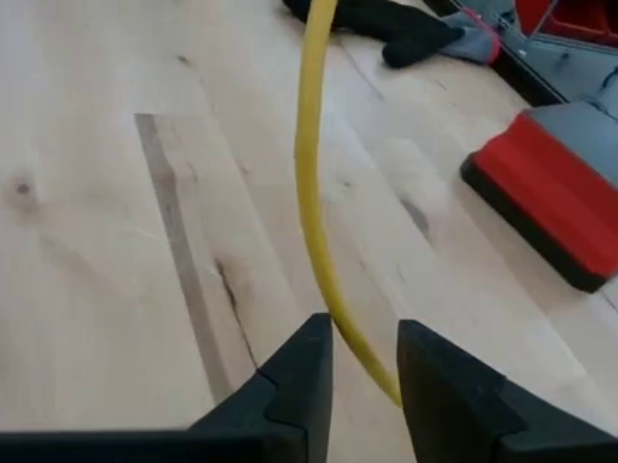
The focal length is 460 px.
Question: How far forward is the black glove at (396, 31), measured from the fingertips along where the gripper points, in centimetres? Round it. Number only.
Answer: 36

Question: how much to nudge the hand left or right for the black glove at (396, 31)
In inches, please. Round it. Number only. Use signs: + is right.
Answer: 2

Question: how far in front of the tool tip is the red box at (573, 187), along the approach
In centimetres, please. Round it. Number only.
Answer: 16

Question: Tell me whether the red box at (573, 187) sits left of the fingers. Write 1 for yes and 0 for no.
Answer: 0

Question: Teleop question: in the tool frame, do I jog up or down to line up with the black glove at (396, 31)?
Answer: up

